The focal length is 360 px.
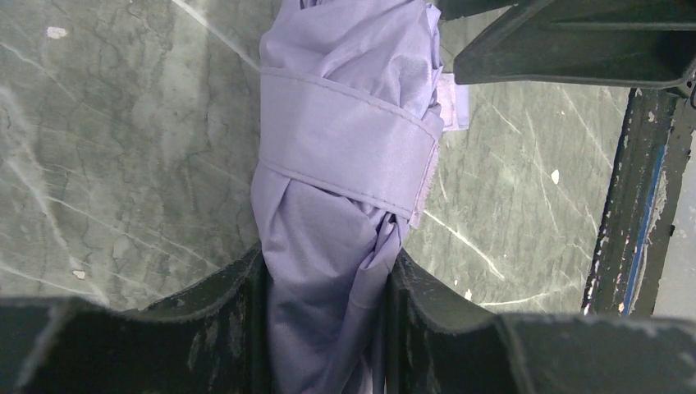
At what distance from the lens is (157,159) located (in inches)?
5.06

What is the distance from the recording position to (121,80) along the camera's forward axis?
0.394 feet

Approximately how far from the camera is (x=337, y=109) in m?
0.101

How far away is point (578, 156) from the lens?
255 millimetres

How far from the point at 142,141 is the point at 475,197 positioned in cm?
17.2

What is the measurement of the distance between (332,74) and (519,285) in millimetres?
206

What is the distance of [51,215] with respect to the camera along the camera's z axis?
0.379 feet

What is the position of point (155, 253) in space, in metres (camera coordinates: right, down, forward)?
(-0.072, 0.020, 0.132)

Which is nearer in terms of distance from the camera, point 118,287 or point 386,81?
point 386,81

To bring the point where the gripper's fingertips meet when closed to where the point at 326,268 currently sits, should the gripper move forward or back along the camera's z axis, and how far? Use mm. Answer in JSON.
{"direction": "back", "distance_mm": 47}

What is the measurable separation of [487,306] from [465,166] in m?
0.094

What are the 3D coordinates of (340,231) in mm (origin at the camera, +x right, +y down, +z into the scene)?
(-2, 9, 101)

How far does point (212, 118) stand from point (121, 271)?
6.5cm

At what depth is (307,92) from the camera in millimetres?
102

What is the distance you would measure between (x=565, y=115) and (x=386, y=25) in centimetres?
19.5

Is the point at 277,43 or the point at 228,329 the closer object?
the point at 228,329

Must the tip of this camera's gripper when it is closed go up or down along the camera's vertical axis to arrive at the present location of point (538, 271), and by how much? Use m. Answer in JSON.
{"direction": "down", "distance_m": 0.033}

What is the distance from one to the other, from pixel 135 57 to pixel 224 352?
109 mm

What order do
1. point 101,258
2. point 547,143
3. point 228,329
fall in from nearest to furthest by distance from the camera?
point 228,329 < point 101,258 < point 547,143

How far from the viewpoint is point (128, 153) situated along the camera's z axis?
0.406ft

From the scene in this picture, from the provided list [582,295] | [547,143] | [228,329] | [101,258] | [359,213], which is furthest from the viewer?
[582,295]

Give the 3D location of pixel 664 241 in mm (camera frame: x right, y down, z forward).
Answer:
(300, 40, 331)

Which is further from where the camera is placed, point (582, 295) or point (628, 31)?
point (582, 295)

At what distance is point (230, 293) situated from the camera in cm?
8.3

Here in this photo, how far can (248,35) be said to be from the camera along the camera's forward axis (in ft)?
0.453

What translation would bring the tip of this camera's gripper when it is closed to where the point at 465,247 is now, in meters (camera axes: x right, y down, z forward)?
(0.077, 0.011, 0.061)

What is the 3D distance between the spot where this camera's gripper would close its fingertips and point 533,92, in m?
0.168
